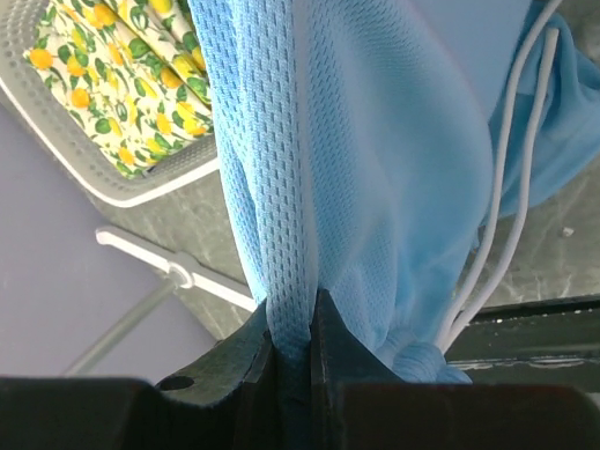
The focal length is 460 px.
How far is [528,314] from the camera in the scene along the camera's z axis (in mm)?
455

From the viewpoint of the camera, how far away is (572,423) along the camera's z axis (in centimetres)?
3.0

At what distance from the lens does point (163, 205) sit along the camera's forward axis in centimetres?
68.6

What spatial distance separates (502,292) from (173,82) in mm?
375

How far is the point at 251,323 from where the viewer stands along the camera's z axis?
10.8 centimetres

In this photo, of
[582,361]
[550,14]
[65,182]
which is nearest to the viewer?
[550,14]

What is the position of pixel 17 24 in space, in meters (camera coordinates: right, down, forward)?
(-0.300, -0.213, 0.499)

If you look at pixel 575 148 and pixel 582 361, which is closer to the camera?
pixel 575 148

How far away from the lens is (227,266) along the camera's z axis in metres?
0.702

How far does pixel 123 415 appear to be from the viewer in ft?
0.107

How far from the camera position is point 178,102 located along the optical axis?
41.6 cm

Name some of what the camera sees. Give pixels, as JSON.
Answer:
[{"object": "white drawstring", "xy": [500, 186]}, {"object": "mesh cloth", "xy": [293, 334]}]

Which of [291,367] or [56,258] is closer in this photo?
[291,367]

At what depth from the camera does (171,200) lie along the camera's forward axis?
2.184ft

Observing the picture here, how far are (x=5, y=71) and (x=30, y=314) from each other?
392 mm

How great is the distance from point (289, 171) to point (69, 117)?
568 mm

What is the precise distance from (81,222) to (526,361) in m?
0.737

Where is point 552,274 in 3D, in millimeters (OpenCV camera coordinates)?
(235, 46, 412)
